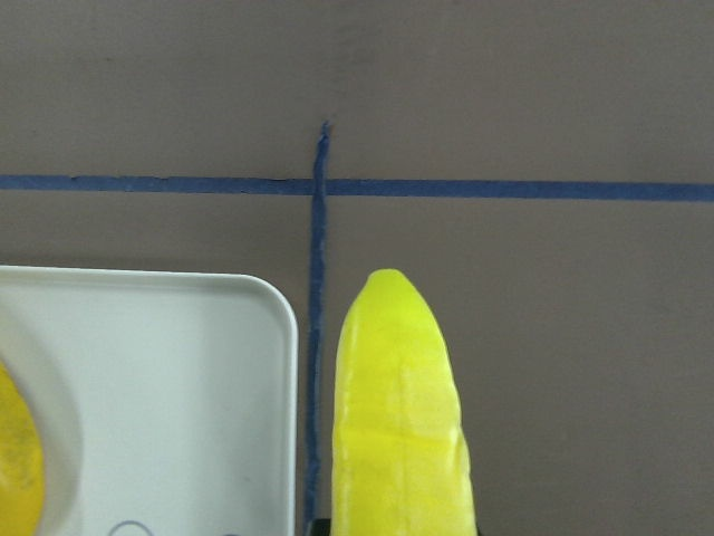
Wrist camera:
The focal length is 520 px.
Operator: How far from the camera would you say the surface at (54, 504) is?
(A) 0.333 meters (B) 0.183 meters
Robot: (A) 0.333 meters
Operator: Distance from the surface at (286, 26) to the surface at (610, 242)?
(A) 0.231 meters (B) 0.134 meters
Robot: (A) 0.231 meters
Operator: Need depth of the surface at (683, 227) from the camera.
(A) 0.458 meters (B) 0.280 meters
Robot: (B) 0.280 meters
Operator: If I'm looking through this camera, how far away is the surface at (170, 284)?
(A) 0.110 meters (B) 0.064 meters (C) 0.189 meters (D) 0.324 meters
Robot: (D) 0.324 meters
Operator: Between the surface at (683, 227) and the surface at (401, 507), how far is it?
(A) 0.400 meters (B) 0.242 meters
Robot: (B) 0.242 meters
